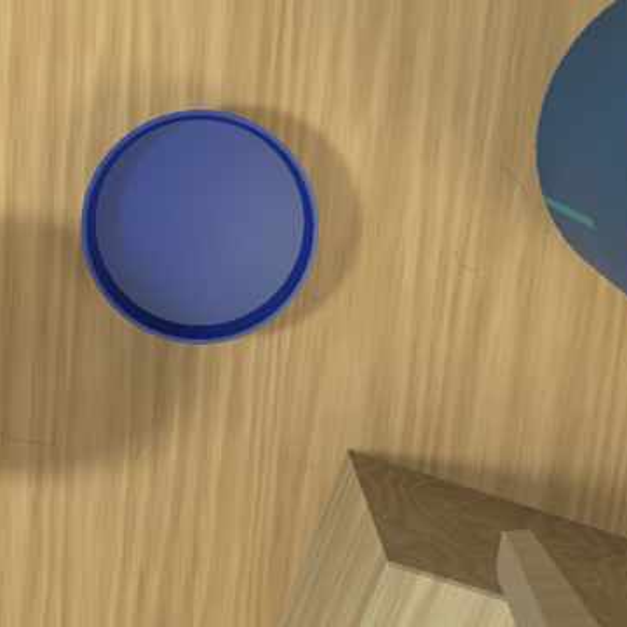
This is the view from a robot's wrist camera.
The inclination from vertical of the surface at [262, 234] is 90°.
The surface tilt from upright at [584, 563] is 0°.
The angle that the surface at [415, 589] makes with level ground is 0°.
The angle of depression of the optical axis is 74°.
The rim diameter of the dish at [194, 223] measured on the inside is 0.057 metres.
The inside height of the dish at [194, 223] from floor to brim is 0.008 metres.
